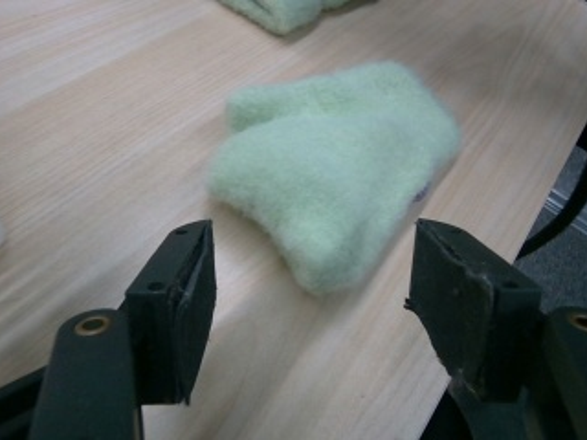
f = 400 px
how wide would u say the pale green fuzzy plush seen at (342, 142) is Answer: 7.3 cm
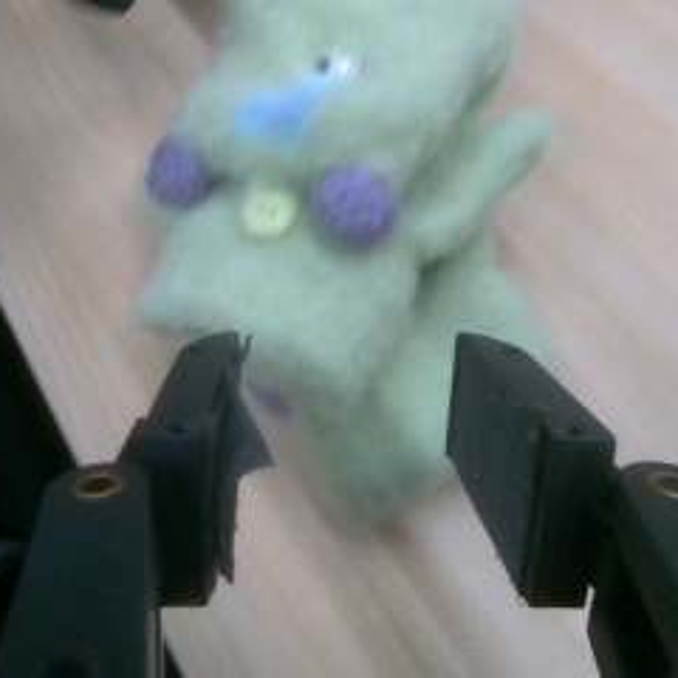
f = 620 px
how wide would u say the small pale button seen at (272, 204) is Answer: 1.1 cm
